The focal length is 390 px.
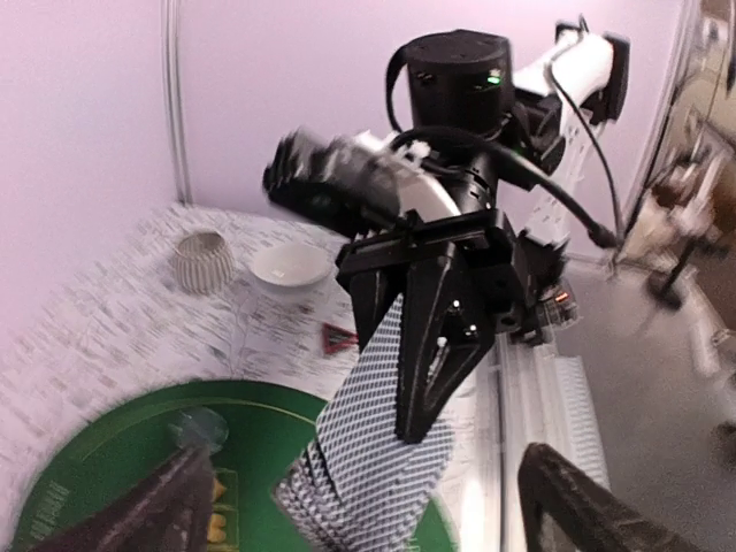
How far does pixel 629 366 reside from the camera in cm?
52.6

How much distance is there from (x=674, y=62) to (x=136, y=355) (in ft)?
3.416

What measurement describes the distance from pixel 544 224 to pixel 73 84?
2.633 ft

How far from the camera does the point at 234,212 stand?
0.917 metres

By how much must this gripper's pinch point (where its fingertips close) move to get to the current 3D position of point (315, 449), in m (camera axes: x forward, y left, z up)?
(0.032, 0.017, -0.010)

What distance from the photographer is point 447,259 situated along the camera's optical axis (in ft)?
0.563

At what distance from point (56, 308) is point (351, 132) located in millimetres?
648

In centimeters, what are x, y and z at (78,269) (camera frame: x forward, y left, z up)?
(59.9, 53.4, 0.3)

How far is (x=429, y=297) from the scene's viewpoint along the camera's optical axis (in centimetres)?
16.8

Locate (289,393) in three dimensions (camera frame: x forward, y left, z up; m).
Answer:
(0.464, 0.094, -0.152)

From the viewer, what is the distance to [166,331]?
0.531 metres

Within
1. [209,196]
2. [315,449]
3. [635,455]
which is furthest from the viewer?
[209,196]

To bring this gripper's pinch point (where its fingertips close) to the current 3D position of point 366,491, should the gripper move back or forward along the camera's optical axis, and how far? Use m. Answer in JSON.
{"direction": "forward", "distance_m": 0.040}

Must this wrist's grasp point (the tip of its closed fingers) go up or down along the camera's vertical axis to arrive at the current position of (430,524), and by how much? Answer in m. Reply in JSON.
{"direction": "down", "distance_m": 0.203}

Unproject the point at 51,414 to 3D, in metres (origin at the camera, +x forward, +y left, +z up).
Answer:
(0.376, 0.411, -0.187)

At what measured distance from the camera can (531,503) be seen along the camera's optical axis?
0.271 feet

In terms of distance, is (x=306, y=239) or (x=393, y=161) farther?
(x=306, y=239)

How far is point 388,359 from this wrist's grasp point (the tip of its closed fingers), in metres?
0.070

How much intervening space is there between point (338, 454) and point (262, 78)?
2.535 feet

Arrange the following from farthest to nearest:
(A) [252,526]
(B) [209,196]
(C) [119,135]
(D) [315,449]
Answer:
(B) [209,196]
(C) [119,135]
(A) [252,526]
(D) [315,449]

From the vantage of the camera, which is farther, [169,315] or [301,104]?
[301,104]

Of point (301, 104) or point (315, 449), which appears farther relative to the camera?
point (301, 104)

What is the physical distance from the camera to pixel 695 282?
0.742 m

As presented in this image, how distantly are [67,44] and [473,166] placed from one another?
2.233ft

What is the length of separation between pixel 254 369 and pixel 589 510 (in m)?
0.481

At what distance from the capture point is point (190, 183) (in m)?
0.893

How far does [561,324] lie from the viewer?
59.6cm
